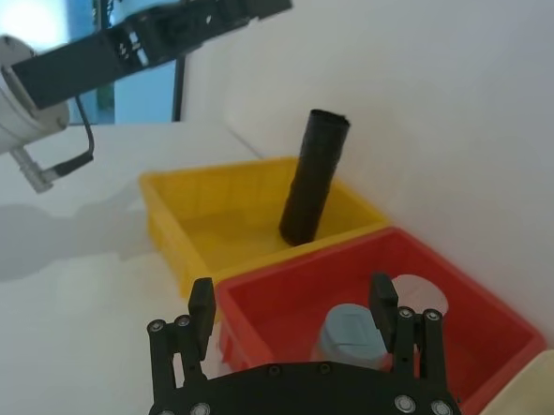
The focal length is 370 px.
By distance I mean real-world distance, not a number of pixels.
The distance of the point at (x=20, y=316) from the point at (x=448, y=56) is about 0.462 m.
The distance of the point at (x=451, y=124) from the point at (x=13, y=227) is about 0.473 m.
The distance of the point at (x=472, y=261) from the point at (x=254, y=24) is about 0.496 m.
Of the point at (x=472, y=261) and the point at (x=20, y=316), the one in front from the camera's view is the point at (x=20, y=316).
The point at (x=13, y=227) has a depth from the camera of 0.393 m.
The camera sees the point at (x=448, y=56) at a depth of 0.362 m.
